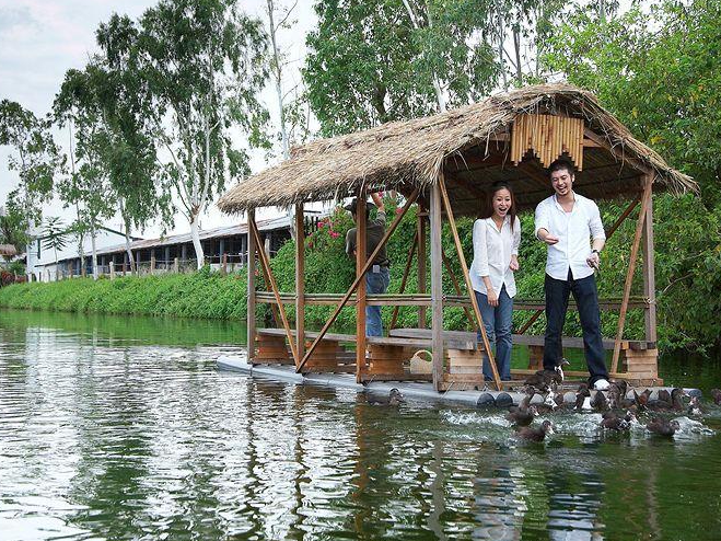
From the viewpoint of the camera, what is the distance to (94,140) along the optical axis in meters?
45.8

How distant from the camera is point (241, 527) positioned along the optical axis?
4.96 meters

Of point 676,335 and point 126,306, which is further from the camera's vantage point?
point 126,306

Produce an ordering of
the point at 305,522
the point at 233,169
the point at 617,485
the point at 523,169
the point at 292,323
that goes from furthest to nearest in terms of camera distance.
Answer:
1. the point at 233,169
2. the point at 292,323
3. the point at 523,169
4. the point at 617,485
5. the point at 305,522

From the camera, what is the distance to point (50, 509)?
17.5 feet

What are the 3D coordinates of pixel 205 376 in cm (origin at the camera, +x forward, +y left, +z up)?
(1344, 245, -167)

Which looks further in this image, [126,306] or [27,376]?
[126,306]

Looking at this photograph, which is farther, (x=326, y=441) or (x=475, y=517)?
(x=326, y=441)

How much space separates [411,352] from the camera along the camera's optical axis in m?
14.2

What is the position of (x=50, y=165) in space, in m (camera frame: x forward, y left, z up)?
(58.11, 21.43, 7.25)

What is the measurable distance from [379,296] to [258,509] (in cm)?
596

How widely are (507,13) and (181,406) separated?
24.2 m

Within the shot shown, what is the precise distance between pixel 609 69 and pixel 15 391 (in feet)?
40.2

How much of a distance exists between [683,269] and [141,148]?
105ft

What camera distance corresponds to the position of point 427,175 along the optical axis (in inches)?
368

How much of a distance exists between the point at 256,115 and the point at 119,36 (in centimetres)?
778

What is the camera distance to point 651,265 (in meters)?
10.4

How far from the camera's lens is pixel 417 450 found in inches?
284

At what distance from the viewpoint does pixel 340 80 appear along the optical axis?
32.3 m

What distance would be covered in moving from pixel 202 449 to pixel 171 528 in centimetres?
240

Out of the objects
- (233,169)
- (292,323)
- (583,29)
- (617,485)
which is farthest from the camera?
(233,169)

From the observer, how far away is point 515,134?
9750 mm

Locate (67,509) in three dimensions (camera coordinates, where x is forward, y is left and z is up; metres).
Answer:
(5.34, 1.86, -1.52)
